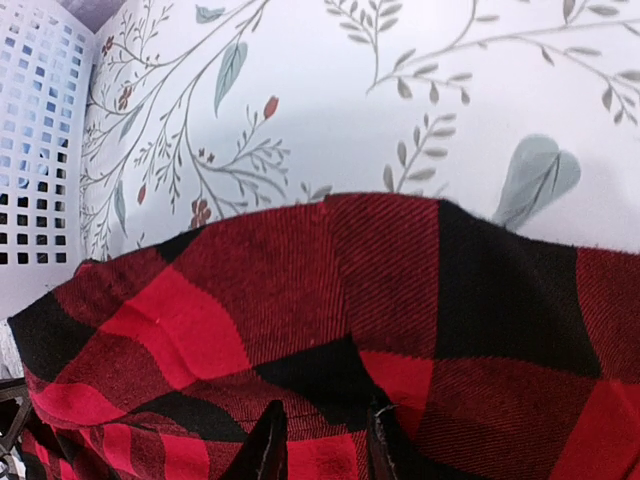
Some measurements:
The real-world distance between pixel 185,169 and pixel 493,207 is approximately 11.8 centimetres.
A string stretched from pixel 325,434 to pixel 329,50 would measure 12.7 centimetres.
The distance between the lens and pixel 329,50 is 10.4 centimetres.
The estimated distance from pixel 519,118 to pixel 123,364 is 15.3 centimetres.
